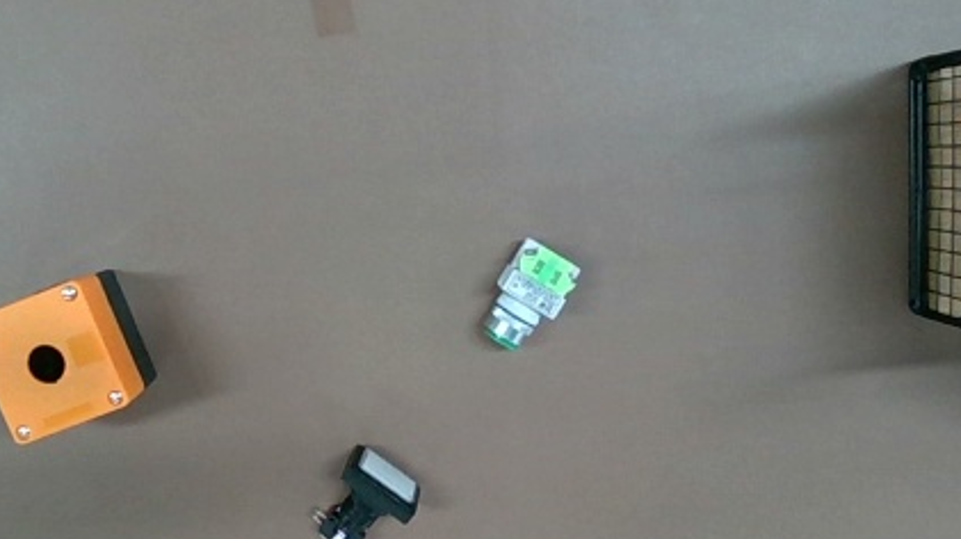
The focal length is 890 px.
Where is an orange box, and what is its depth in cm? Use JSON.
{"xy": [65, 359], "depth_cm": 50.6}
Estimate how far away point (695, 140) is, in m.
0.54
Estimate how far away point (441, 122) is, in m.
0.54
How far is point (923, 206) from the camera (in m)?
0.54
